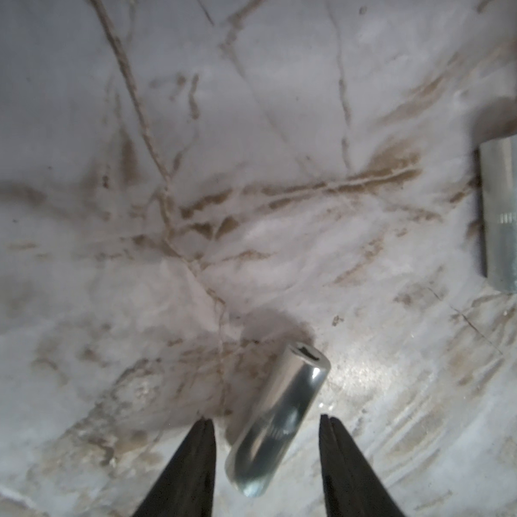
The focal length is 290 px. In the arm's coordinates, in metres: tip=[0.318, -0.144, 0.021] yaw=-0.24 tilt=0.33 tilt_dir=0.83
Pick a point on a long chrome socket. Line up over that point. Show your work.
Long chrome socket: pixel (275, 415)
Where the gripper would land: (269, 433)
Gap right in the image ≈ 0.003 m
Gap up in the image ≈ 0.006 m
Image right, in the arm's axes = (cos(yaw), sin(yaw)) = (cos(-0.24), sin(-0.24)) = (0.971, -0.238)
Image up, in the arm's axes = (-sin(yaw), cos(yaw)) = (0.238, 0.971)
Move = gap right * image right + gap up * image up = 0.003 * (0.971, -0.238) + 0.006 * (0.238, 0.971) = (0.004, 0.005) m
New position = tip + move = (0.318, -0.144) + (0.004, 0.005) = (0.322, -0.139) m
Distance to move = sqrt(0.004^2 + 0.005^2) = 0.006 m
Lined up to begin with (within 0.02 m)? 0.006 < 0.02, so yes
